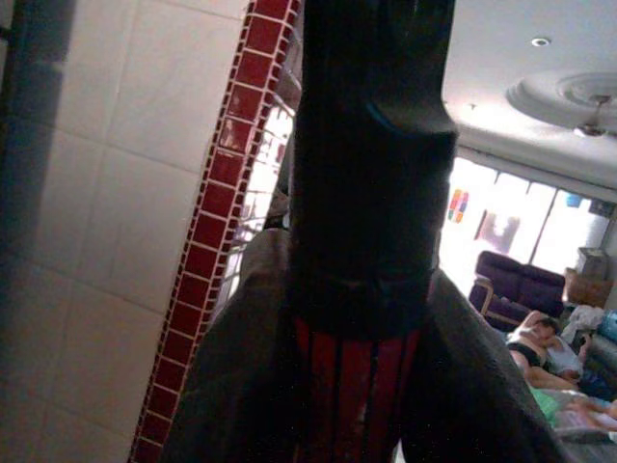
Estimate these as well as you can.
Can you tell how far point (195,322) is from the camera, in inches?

24.1

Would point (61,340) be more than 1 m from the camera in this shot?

No.

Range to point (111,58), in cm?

62.3

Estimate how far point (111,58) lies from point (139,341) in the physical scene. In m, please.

0.463

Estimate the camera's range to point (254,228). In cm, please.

66.6

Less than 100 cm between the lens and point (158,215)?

Yes.

